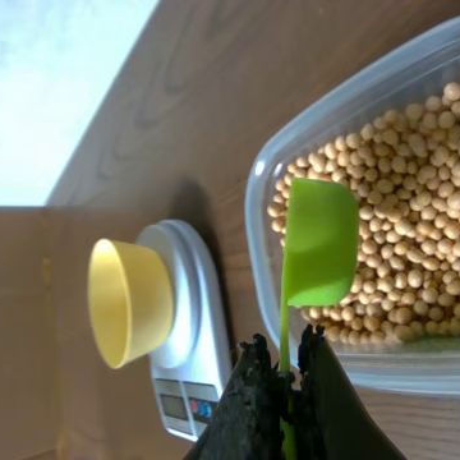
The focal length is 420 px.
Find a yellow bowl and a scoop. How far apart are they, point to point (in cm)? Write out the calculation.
Yellow bowl: at (129, 281), depth ≈ 34.5 cm
Scoop: at (322, 208), depth ≈ 12.2 cm
Offset across the image ≈ 14.4 cm
Depth offset = 34.5 − 12.2 = 22.3 cm
Total distance = √(offset across the image² + depth offset²) = √(14.4² + 22.3²) = 26.5 cm
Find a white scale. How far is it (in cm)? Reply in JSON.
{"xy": [192, 359], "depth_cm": 38.5}
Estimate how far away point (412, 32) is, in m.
0.225
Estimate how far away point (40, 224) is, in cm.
108.8
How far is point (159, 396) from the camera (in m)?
0.462
